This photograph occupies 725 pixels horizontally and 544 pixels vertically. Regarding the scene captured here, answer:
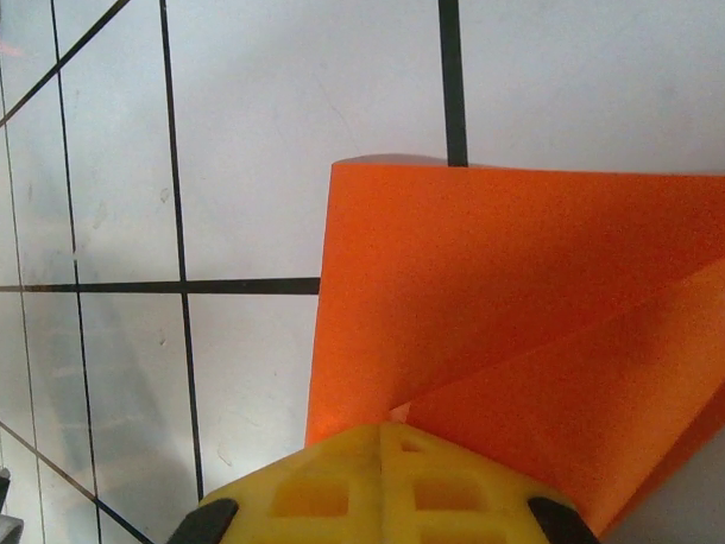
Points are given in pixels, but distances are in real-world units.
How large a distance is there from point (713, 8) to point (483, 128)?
3.2 cm

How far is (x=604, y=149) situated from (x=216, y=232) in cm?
10.2

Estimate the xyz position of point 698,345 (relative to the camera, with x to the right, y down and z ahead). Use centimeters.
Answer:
(4.1, 0.9, 5.6)

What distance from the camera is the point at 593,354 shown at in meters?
0.06

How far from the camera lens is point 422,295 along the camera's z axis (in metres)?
0.08

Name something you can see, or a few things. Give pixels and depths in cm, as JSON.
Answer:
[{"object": "paper", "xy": [524, 320], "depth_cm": 7.1}]

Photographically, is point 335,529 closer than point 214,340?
Yes

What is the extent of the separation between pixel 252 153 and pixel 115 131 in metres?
0.09

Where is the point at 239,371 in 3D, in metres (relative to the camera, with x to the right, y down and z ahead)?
(-0.034, 0.028, 0.130)

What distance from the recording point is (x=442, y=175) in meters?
0.08

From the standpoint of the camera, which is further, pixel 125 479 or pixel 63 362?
pixel 63 362

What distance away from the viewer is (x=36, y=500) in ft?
0.97

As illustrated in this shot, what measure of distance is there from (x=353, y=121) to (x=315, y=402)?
0.06m

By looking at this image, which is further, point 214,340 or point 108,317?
point 108,317

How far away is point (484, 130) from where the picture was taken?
0.08 meters

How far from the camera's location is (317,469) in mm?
72

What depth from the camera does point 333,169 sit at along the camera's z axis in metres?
0.10

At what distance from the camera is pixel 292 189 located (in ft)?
0.36
